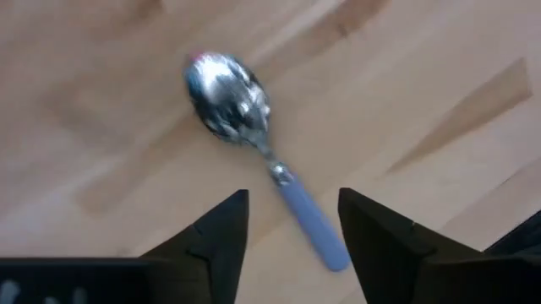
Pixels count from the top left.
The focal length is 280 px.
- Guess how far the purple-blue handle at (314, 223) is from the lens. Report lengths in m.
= 0.177
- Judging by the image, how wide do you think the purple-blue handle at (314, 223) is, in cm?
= 1.9
